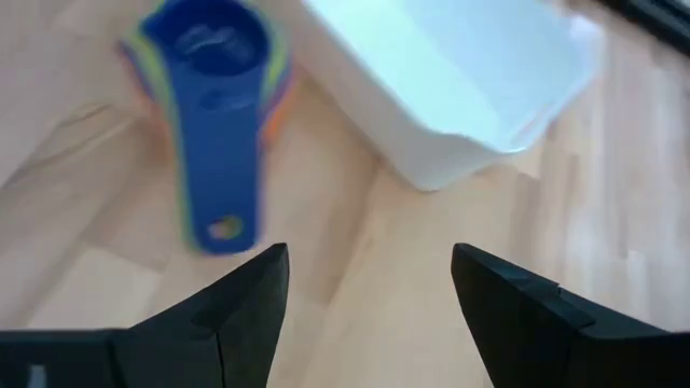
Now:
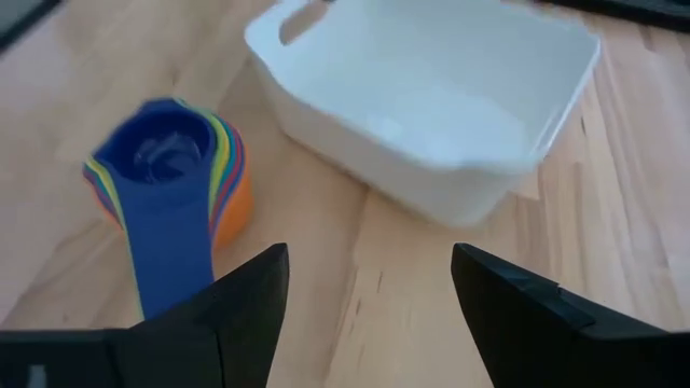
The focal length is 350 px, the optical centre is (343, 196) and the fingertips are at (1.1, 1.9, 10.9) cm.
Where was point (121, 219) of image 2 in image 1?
[165, 106]
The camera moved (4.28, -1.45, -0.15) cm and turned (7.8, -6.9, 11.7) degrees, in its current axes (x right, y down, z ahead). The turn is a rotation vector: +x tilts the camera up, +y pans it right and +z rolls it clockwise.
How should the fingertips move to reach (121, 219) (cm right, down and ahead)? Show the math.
Same point in image 1: (165, 106)
Lens distortion: small
With the camera's turn undone = (165, 106) rotated by (-7.8, 6.9, -11.7) degrees = (209, 189)
Disparity in x = 209 - 121 = 88 px
Pixels from centre = 209 - 343 = -134 px
Depth = (focal length · move right - pixels from centre · move ahead) / disparity = (350 · 4.28 - (-134) · (-0.15)) / 88 = (1498 - 20.1) / 88 = 1477.9 / 88 = 16.8 cm
Right of the camera = (x - centre x) · depth / focal length = (121 - 343) · 16.8 / 350 = -10.7 cm
Down from the camera = (y - centre y) · depth / focal length = (219 - 196) · 16.8 / 350 = 1.1 cm
Offset = (right, down, depth) - fingertips = (-10.7, 1.1, 16.8) - (1.1, 1.9, 10.9) = (-11.8, -0.8, 5.9) cm
If I closed now, would that point be between the fingertips? no
